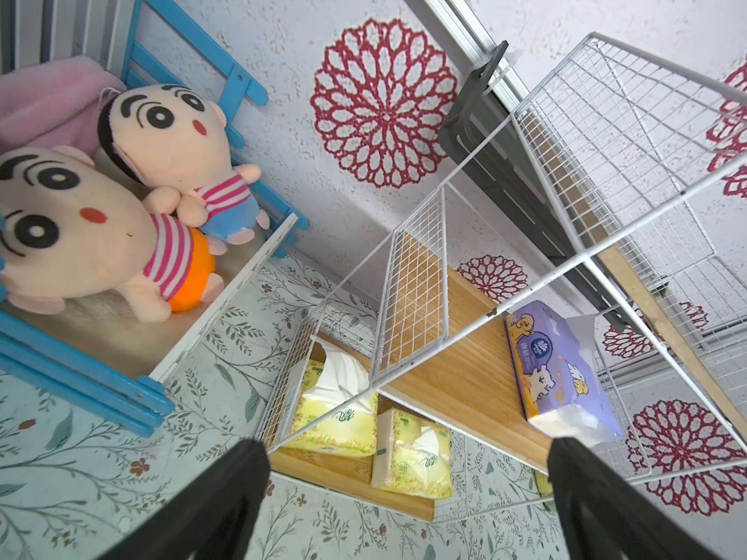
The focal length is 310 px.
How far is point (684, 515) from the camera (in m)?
0.641
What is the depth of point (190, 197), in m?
0.344
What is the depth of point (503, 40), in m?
0.368
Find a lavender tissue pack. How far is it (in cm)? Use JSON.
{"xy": [567, 403], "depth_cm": 30.9}
